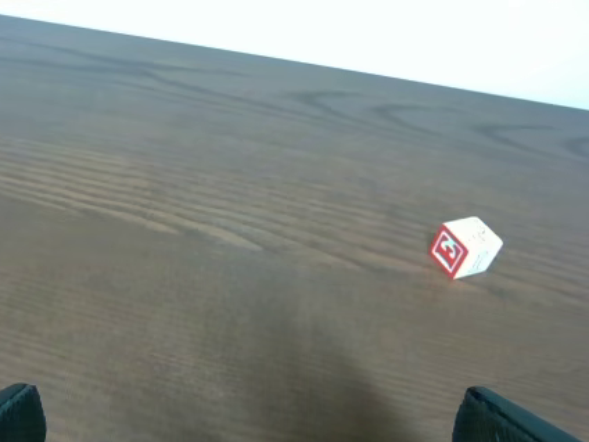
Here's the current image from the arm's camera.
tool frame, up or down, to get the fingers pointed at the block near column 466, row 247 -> Down.
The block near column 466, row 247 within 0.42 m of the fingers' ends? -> Yes.
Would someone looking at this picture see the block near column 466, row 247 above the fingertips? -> Yes.
